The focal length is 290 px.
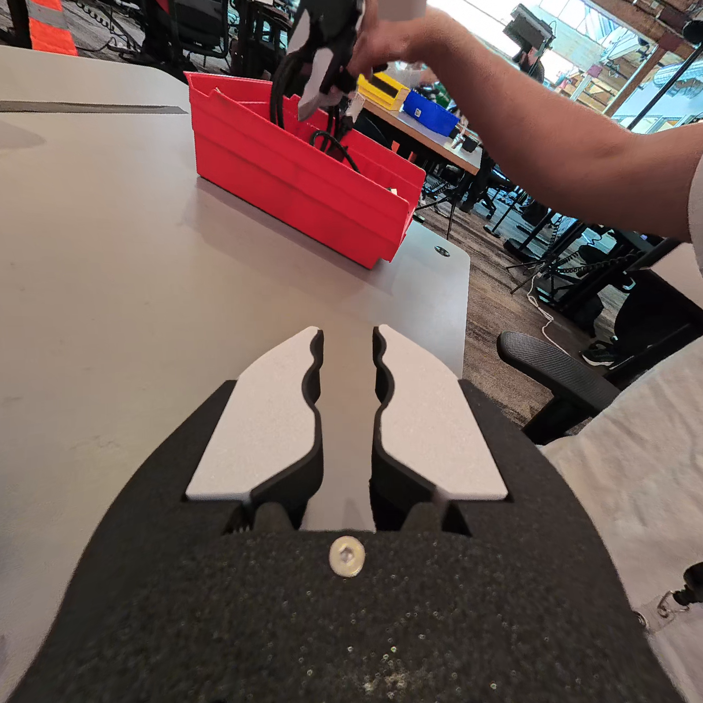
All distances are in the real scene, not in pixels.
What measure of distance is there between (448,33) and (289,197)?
251 millimetres

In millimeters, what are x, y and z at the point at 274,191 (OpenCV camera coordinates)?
(-98, -204, 376)

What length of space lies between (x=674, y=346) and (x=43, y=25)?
2.329 metres

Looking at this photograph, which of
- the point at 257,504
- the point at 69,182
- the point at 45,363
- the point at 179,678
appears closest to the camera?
the point at 179,678

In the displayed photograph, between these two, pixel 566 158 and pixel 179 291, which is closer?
pixel 179 291

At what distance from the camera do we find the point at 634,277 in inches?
20.16

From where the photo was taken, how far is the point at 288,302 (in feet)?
0.993

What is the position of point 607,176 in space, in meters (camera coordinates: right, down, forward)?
(0.243, -0.166, 0.280)

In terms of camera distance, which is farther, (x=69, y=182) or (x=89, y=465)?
(x=69, y=182)

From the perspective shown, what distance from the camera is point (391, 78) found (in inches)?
61.99

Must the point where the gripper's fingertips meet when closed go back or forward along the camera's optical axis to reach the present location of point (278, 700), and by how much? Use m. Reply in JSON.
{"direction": "back", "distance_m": 0.107}

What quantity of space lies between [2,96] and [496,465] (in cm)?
59.6

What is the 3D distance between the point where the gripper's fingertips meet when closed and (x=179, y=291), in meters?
0.190

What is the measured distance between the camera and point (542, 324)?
238.6 cm

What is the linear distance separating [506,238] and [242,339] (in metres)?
4.327

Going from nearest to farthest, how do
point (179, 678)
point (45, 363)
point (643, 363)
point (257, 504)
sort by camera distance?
point (179, 678)
point (257, 504)
point (45, 363)
point (643, 363)

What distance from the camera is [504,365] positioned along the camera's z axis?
5.707 ft

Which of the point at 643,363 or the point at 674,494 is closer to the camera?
the point at 674,494

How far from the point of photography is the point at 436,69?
0.354 metres

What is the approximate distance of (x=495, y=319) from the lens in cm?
210.6

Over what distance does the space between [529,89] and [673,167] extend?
6.15 inches

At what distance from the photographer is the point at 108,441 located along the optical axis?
166mm

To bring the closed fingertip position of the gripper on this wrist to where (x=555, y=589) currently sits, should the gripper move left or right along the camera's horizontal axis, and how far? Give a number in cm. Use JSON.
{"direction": "right", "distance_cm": 3.5}

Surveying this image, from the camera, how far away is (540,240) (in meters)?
4.504

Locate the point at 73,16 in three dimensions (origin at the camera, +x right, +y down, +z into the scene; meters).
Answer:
(-2.495, -3.004, 2.643)

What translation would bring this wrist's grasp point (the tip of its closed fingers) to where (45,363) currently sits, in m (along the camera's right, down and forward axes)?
(-0.184, 0.017, 0.036)

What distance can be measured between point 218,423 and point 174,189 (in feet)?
1.268
